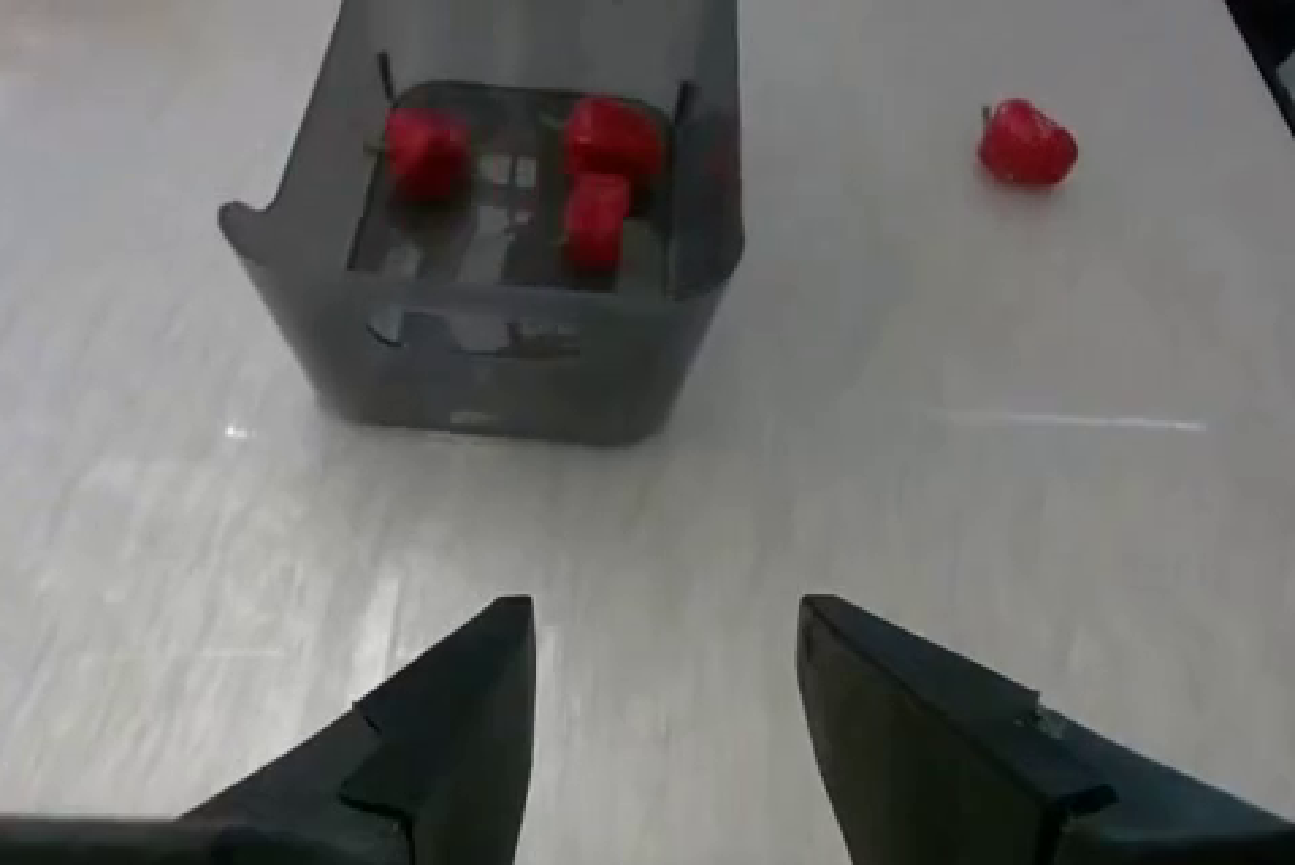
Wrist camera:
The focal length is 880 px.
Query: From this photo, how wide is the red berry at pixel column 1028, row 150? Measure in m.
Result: 0.040
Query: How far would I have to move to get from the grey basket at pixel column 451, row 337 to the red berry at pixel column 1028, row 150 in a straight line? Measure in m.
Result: 0.261
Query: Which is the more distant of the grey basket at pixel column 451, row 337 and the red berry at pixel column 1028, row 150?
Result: red berry
